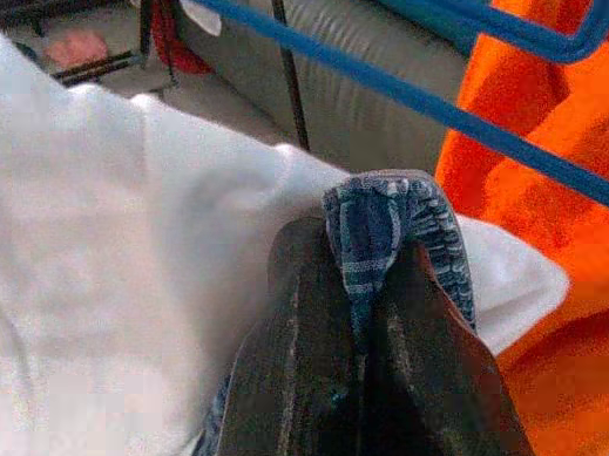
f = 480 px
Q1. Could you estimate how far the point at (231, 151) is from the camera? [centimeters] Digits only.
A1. 9.1

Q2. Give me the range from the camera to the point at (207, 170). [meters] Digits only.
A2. 0.090

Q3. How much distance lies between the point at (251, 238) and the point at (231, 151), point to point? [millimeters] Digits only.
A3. 18

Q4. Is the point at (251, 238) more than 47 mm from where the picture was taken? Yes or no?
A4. yes

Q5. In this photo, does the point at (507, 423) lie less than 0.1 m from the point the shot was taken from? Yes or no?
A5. yes

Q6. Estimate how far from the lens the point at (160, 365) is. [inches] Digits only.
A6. 4.2

